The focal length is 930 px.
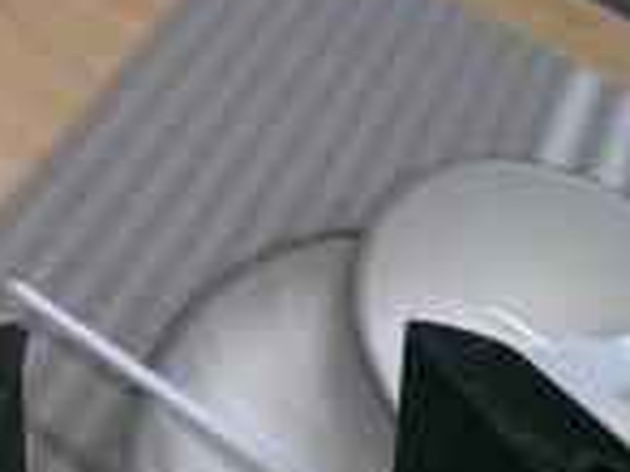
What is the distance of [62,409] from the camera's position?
0.836 feet

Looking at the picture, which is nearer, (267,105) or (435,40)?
(267,105)

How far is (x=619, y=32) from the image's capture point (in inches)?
17.95

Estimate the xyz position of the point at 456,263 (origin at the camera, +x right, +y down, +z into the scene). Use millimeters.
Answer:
(37, 8, 266)

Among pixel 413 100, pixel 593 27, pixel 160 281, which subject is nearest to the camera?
pixel 160 281

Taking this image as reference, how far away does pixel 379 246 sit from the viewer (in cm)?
23.5

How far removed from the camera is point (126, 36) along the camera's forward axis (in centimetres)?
34.9

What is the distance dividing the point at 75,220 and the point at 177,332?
0.069 meters

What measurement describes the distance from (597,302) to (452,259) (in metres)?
0.044

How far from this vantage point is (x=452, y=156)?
1.224 ft

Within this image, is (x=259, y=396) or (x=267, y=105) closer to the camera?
(x=259, y=396)

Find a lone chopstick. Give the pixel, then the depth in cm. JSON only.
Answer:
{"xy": [165, 392], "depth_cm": 23.5}

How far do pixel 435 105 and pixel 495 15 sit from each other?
0.071 m

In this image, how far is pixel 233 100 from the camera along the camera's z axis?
13.78 inches

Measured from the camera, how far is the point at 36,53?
1.081 ft

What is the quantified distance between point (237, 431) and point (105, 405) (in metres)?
0.039

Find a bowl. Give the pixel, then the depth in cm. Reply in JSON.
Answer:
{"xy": [559, 276], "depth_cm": 27.6}

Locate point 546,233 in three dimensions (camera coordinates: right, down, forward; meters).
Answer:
(0.062, 0.000, 0.274)

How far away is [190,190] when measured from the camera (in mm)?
318
